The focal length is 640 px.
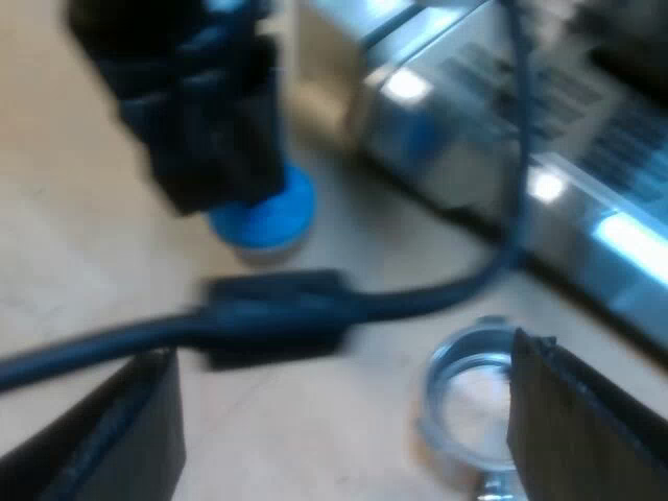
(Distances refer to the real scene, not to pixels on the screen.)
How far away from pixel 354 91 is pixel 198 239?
10.7cm

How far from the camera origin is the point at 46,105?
1.185 ft

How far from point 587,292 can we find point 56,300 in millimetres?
242

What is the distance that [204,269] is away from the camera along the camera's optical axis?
1.016ft

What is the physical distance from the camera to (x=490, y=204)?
29.3cm

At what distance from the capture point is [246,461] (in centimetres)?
26.2

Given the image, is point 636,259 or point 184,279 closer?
point 636,259

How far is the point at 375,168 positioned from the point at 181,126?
18.7cm

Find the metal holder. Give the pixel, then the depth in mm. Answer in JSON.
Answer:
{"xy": [470, 403], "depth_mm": 281}

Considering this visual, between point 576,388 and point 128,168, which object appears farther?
point 128,168

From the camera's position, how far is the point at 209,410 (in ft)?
0.895

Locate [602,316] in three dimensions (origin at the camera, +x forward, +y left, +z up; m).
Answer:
(0.303, -0.122, -0.026)

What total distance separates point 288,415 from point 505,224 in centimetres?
13.2

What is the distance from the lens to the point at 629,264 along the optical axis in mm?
265

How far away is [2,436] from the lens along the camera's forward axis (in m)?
0.262

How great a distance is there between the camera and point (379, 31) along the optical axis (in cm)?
33.0

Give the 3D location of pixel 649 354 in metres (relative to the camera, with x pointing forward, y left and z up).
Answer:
(0.299, -0.142, -0.043)

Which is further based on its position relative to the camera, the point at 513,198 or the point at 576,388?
the point at 513,198
